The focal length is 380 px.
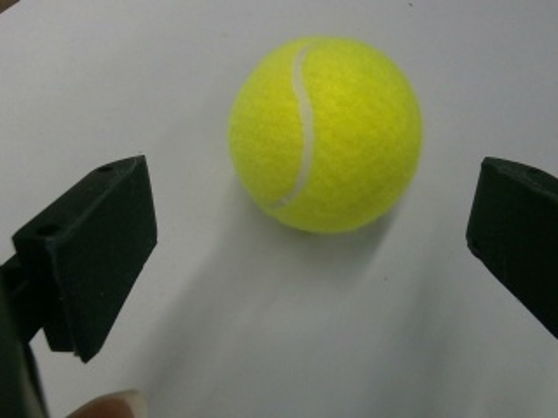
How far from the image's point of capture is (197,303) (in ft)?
0.471

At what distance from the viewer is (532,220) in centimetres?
7.7

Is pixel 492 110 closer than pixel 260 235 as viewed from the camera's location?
No

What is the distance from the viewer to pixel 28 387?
45mm

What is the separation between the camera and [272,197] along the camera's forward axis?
0.390 feet

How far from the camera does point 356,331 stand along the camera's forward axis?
0.145 metres

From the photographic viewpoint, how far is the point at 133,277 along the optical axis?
88 millimetres

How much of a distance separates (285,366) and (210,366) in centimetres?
2.7

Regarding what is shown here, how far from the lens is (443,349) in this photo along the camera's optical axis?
145 millimetres

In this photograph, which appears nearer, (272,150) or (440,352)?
(272,150)

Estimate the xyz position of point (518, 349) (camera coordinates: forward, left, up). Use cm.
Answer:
(14.8, -9.6, -5.6)

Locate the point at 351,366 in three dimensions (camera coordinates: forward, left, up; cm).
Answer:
(14.0, -2.7, -5.9)

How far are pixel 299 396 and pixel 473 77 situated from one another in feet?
0.576

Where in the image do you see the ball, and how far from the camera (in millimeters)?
(325, 133), 104 millimeters

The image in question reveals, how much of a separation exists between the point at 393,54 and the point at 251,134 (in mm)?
120

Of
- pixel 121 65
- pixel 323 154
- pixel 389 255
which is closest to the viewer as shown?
pixel 323 154

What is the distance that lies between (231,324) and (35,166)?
105mm

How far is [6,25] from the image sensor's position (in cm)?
18.4
